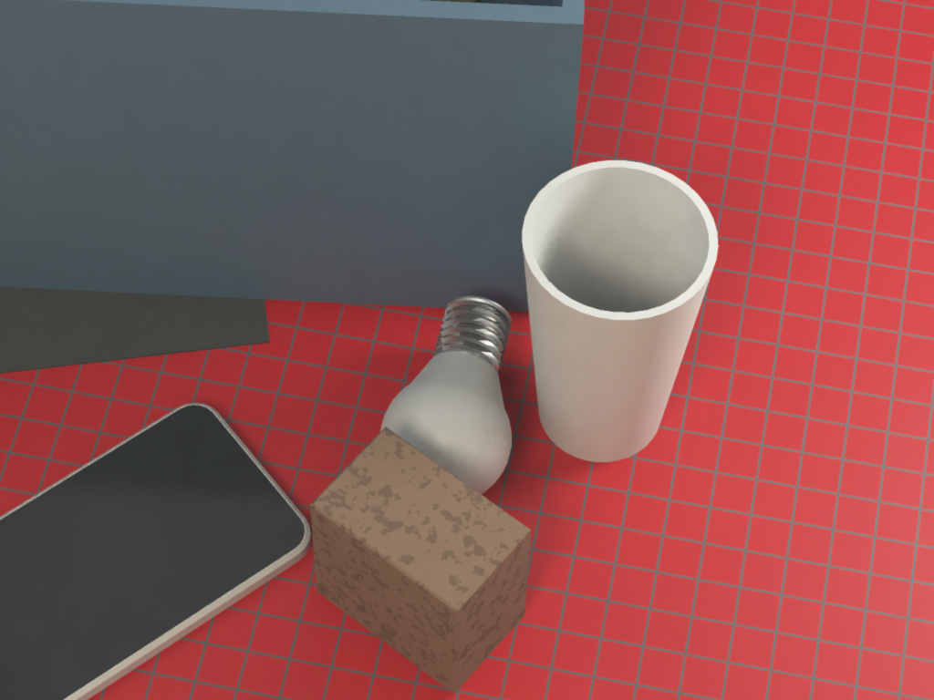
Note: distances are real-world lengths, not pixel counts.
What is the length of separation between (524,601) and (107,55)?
0.238 meters

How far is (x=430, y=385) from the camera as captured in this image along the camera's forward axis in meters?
0.856

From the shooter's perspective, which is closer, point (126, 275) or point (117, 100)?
point (117, 100)

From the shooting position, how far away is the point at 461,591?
789mm

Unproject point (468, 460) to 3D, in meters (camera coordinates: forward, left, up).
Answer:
(0.847, 0.000, -0.039)

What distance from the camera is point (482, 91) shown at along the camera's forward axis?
815 mm

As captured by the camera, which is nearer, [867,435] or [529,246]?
[529,246]

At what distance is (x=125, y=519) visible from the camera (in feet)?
2.842

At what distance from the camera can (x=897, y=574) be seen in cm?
86.8

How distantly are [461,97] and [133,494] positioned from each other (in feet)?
0.624

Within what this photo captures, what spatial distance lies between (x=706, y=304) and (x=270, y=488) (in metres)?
0.186

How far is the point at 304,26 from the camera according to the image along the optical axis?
791mm

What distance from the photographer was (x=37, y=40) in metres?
0.803

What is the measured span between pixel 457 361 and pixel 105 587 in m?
0.149

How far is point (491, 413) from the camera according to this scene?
0.854 meters

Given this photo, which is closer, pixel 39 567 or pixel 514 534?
pixel 514 534

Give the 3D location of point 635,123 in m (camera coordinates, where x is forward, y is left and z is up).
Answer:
(0.978, -0.068, 0.092)
